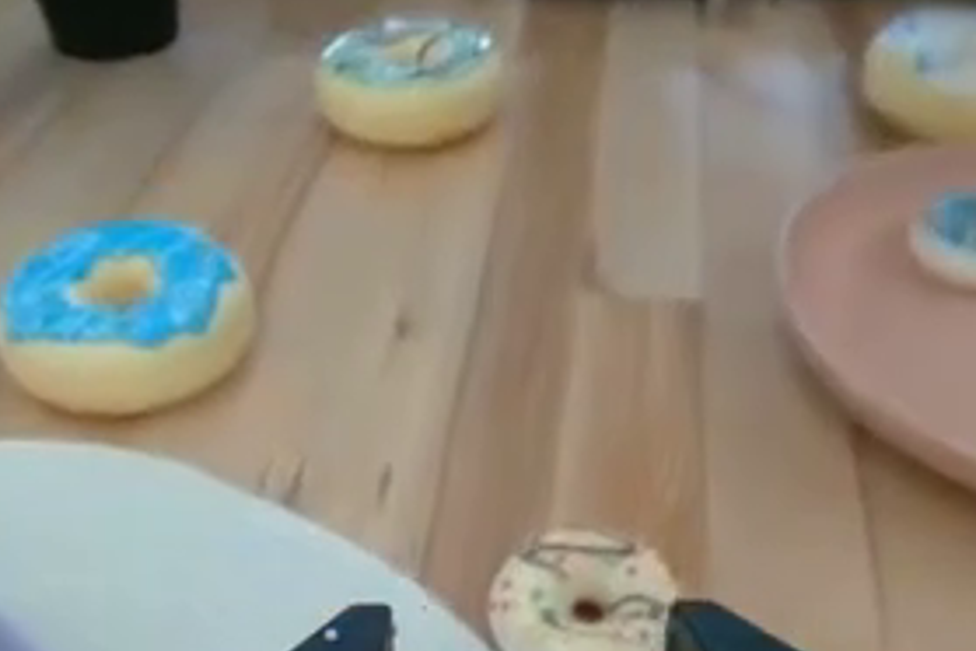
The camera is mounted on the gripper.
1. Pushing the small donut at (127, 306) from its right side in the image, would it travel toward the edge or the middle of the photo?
the edge
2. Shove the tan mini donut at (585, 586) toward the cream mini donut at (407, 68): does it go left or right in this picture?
left
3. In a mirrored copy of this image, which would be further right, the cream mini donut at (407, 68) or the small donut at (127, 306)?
the small donut
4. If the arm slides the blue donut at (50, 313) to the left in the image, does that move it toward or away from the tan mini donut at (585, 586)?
away from
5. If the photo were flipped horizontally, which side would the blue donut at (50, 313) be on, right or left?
right
